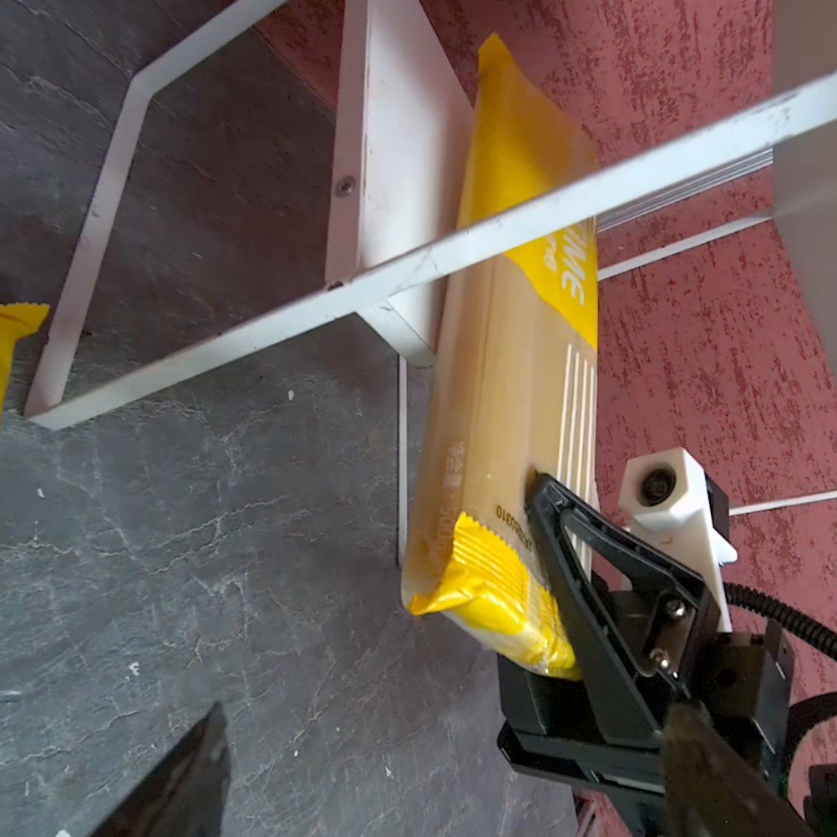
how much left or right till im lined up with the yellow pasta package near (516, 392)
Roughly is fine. right: 1in
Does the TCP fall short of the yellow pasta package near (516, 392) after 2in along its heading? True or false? true
